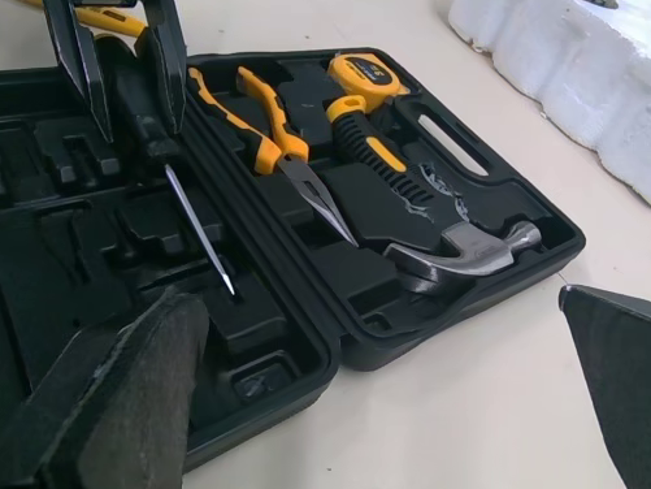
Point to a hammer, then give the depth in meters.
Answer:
(481, 249), 0.277 meters

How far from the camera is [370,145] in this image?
313 mm

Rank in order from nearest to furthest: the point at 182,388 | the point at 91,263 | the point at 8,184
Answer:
1. the point at 182,388
2. the point at 91,263
3. the point at 8,184

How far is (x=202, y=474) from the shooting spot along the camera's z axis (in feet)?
0.628

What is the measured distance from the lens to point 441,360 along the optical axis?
252 millimetres

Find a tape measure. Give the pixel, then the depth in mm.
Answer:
(354, 66), 368 mm

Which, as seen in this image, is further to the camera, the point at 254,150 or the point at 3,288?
the point at 254,150

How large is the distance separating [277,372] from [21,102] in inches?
7.83

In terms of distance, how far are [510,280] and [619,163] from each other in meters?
0.240

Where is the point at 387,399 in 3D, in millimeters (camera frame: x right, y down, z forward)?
(28, 71, 230)

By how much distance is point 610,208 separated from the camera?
1.288 ft

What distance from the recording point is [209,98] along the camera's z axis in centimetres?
30.4

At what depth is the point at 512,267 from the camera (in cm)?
27.8

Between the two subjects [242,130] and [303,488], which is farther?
[242,130]

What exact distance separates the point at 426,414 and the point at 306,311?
2.90 inches

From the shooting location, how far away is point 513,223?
30.8cm

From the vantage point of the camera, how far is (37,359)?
184mm

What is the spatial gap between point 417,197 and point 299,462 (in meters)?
0.159

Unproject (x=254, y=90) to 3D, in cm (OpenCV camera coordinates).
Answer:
(-4.6, -9.8, 33.0)
